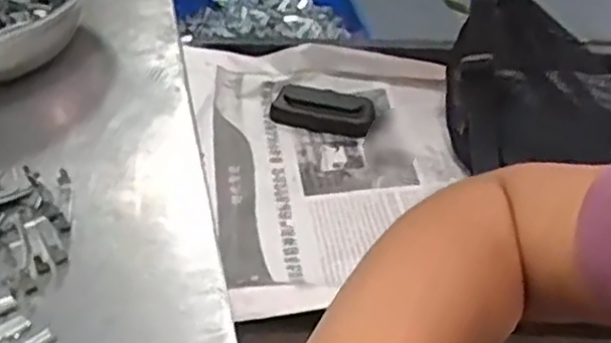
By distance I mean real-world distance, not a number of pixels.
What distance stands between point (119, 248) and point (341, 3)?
1311 millimetres

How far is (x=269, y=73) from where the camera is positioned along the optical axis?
2.528 feet

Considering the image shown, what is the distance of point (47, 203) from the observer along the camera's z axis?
43.2 centimetres

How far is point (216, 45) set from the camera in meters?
0.782

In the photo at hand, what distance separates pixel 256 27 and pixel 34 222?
48.69 inches

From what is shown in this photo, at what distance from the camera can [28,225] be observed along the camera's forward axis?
0.426 m

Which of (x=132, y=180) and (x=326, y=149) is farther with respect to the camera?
(x=326, y=149)

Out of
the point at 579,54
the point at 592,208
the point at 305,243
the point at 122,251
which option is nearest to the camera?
the point at 592,208

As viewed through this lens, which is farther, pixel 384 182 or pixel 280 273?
pixel 384 182

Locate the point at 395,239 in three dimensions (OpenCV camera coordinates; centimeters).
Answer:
(3.8, 2.9, 30.6)

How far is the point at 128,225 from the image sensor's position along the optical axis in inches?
17.27

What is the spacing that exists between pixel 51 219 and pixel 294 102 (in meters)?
0.352

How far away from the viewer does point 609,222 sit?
277mm

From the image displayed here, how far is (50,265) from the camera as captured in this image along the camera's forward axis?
0.407m

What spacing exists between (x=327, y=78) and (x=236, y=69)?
0.100 metres

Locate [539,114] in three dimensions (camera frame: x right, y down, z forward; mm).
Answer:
(219, -54, 676)

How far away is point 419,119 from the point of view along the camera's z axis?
2.437 ft

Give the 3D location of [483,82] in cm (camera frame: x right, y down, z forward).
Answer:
(16.3, -8.1, 66.2)

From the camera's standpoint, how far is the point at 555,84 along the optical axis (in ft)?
2.260

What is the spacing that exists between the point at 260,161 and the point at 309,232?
0.106 m

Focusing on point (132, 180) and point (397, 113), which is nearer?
point (132, 180)

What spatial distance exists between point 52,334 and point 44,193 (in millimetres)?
99

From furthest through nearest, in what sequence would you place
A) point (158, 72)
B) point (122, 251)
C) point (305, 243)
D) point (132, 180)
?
point (305, 243) > point (158, 72) > point (132, 180) > point (122, 251)
